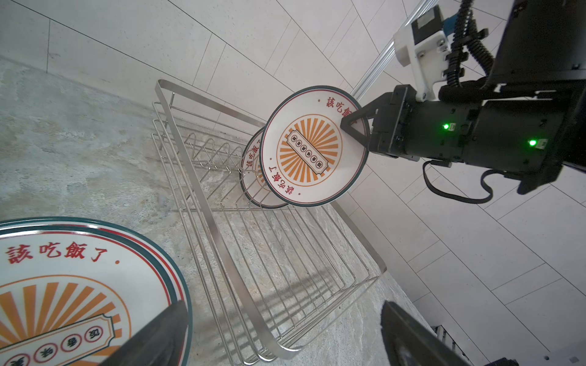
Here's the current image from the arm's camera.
If only the left half of the picture were blacked out, would the lettered plate located at (90, 280) be mostly blacked out too? Answer: yes
Which way should the lettered plate located at (90, 280) slide to get farther from the centre of the photo, left or right? Answer: left
